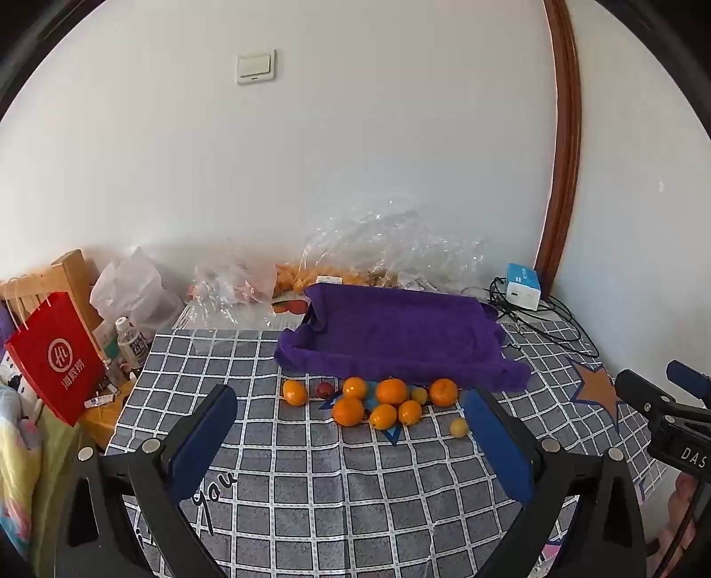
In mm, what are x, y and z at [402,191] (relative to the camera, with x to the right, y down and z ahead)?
(119, -271, 584)

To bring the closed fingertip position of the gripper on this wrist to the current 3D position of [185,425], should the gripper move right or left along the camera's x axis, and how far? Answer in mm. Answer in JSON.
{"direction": "left", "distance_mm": 54}

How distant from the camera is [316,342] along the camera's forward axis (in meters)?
0.448

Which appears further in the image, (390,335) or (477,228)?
(477,228)

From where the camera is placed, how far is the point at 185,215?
56.6 centimetres

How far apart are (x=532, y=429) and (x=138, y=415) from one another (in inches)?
22.48

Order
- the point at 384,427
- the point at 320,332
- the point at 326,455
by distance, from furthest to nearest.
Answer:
the point at 320,332
the point at 384,427
the point at 326,455

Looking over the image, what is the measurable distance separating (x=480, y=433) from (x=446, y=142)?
2.097 ft

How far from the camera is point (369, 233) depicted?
0.595 meters

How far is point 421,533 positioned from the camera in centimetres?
20.3

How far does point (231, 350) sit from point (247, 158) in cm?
41.9

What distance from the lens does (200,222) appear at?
58.0 centimetres

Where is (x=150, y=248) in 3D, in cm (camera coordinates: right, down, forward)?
(-55.6, -16.7, 59.5)

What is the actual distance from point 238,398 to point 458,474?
0.306 m

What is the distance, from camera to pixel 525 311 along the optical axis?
1.831ft

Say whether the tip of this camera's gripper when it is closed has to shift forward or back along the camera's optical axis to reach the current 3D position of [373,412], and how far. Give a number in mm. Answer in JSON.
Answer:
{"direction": "forward", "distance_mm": 192}

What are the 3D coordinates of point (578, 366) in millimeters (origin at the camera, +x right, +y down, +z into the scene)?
(447, 113, 391)

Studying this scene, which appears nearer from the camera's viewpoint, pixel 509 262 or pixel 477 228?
pixel 477 228

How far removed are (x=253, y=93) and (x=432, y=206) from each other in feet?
1.641

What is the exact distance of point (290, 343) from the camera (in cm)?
39.3

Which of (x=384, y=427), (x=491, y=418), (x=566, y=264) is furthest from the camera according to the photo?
(x=566, y=264)

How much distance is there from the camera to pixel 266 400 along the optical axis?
1.133ft

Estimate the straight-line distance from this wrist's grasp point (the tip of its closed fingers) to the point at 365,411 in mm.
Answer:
237

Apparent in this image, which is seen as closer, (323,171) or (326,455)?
(326,455)

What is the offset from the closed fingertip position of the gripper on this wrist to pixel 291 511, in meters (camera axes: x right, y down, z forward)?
(-0.062, 0.177, 0.092)

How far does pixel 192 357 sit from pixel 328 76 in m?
0.624

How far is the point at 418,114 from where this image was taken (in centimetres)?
48.9
